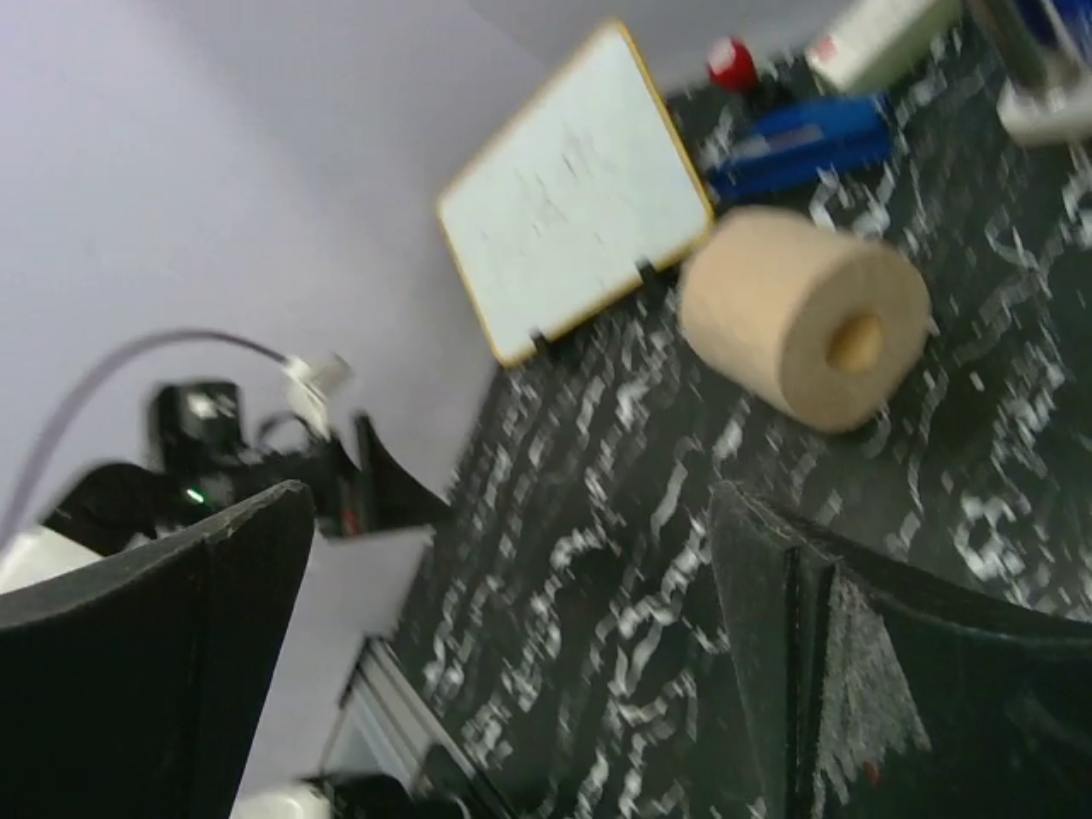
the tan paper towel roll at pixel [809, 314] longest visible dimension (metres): 0.147
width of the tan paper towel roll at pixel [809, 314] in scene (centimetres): 10.3
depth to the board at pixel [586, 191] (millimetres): 636
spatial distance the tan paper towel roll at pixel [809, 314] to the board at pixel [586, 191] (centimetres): 33.0
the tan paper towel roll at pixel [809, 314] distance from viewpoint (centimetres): 36.6
